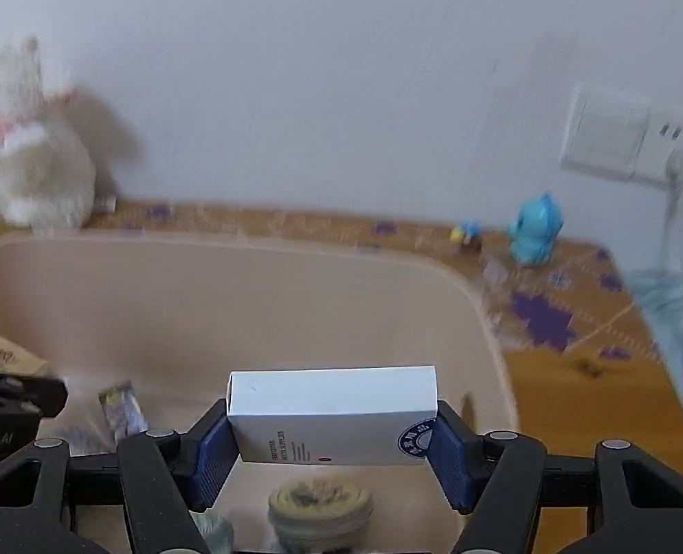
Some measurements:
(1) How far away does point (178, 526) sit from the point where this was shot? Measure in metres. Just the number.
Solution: 0.064
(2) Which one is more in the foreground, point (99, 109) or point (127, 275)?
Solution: point (127, 275)
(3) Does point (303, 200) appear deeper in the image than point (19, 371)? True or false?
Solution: True.
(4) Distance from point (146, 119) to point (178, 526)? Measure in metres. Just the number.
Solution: 0.532
